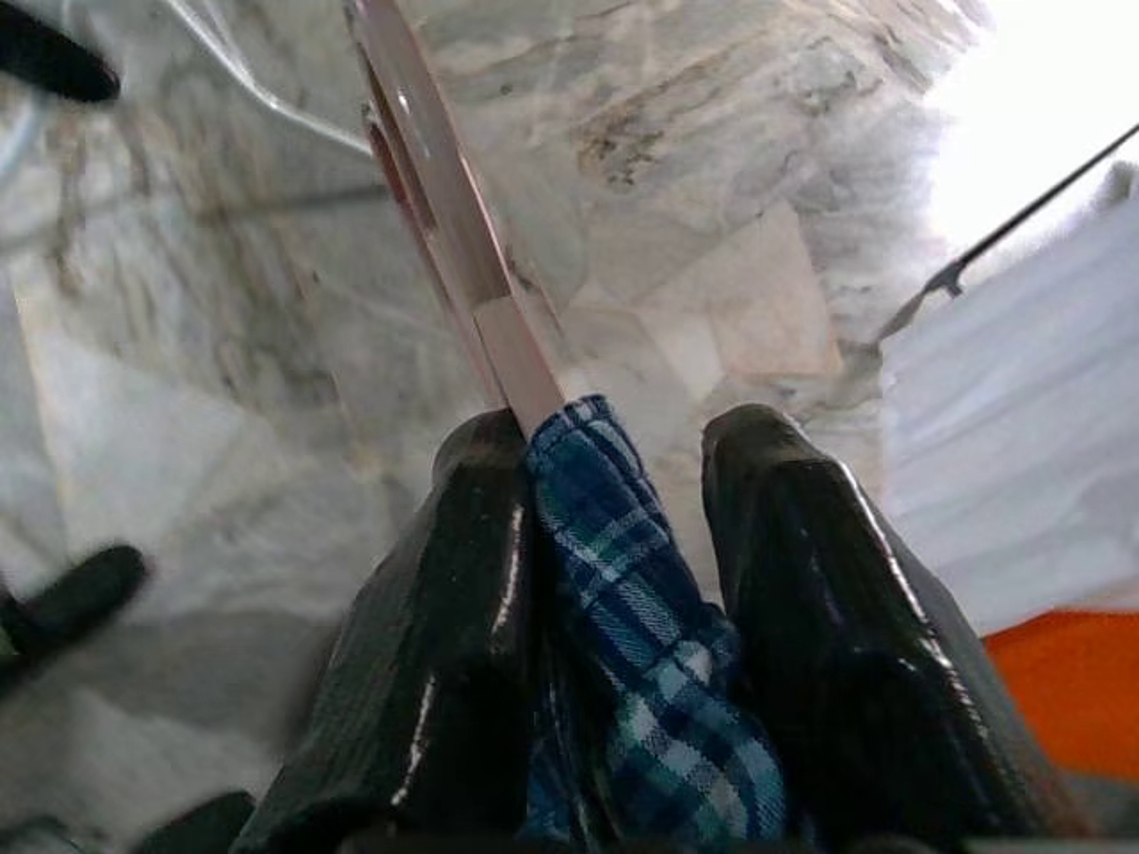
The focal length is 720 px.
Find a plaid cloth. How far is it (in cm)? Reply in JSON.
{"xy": [689, 773], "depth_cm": 6.3}
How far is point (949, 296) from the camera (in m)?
1.214
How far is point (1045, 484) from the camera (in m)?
0.710
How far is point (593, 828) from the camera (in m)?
0.069
